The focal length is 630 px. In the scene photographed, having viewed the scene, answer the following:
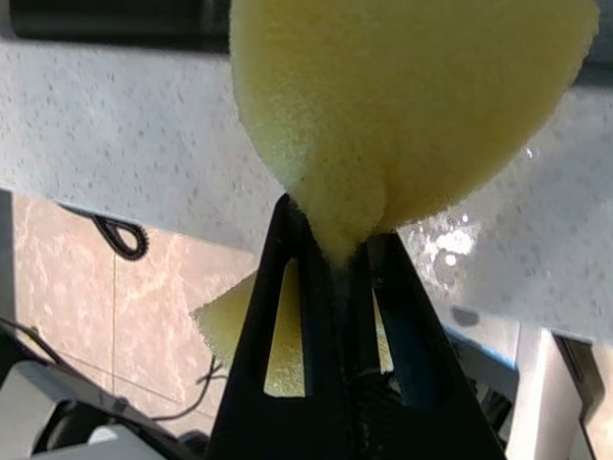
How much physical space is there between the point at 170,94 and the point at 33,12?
159mm

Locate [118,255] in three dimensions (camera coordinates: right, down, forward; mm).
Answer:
(-482, 64, 1593)

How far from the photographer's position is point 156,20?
0.512m

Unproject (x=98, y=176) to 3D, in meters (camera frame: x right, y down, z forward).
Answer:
(-0.127, -0.033, 0.380)

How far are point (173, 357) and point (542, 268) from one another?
1.394 meters

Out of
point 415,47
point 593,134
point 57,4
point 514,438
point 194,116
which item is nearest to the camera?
point 415,47

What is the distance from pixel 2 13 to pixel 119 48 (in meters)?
0.112

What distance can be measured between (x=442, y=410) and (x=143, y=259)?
1533 mm

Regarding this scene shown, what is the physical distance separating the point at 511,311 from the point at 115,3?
0.369m

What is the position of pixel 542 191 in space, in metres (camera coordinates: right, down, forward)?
(0.096, -0.016, 0.263)

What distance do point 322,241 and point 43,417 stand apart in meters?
0.415

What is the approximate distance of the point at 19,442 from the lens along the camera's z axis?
0.449 metres

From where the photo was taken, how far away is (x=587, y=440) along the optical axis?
0.905m

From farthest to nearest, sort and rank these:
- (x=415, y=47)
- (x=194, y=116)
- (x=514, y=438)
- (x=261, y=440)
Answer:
(x=514, y=438)
(x=194, y=116)
(x=415, y=47)
(x=261, y=440)

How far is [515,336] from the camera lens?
89.4 centimetres

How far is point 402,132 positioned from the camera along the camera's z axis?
0.098 meters

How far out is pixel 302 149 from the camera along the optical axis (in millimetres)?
101

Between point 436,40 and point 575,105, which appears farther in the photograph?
point 575,105

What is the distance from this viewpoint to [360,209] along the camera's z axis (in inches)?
4.00

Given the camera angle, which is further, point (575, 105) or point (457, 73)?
point (575, 105)

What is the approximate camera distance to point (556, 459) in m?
0.919

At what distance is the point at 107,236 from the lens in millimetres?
1552

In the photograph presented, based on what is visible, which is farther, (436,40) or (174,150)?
(174,150)
